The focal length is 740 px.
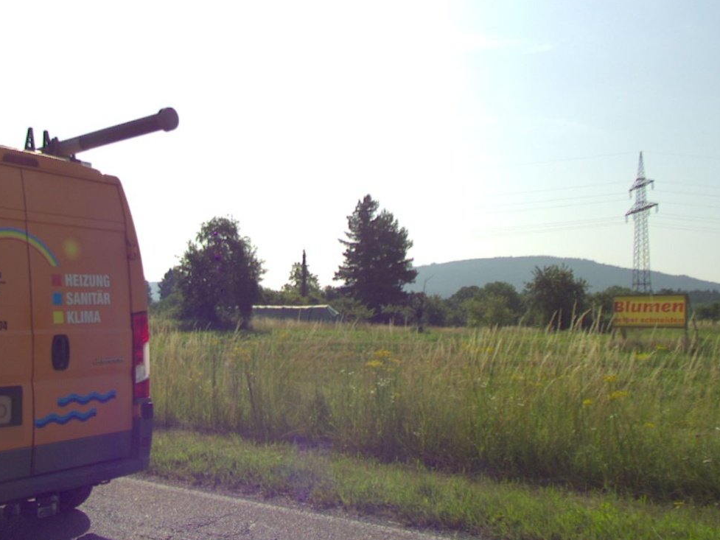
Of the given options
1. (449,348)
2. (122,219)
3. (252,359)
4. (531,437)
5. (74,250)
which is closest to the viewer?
(74,250)

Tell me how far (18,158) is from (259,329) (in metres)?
1.86

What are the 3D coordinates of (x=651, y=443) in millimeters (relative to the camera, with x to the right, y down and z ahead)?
(2258, 1345, 6340)

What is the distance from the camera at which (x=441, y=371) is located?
27.1ft

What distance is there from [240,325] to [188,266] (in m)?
0.55

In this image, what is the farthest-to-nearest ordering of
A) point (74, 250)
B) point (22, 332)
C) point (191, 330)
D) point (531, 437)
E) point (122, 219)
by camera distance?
point (531, 437) > point (191, 330) > point (122, 219) > point (74, 250) > point (22, 332)

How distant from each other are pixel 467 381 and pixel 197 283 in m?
4.43

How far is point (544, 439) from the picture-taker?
6.77 meters

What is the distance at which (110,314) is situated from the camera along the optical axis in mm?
3468

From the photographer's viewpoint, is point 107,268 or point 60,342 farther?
point 107,268

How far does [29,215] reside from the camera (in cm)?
309

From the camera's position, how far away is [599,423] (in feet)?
23.3

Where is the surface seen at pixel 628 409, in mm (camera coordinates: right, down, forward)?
(2192, 1148, 6659)

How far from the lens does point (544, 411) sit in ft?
24.0

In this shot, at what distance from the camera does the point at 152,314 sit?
3.69 metres

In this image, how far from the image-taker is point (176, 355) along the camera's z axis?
3.80m

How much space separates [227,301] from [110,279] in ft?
2.98

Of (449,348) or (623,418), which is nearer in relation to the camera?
(623,418)

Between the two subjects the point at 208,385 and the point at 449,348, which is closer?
the point at 208,385

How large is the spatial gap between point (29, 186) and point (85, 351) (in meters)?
0.78

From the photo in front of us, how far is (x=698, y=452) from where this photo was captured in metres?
6.37

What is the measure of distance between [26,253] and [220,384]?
1.47 meters

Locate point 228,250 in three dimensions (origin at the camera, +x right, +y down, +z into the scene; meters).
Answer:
(-0.78, -0.12, 4.33)
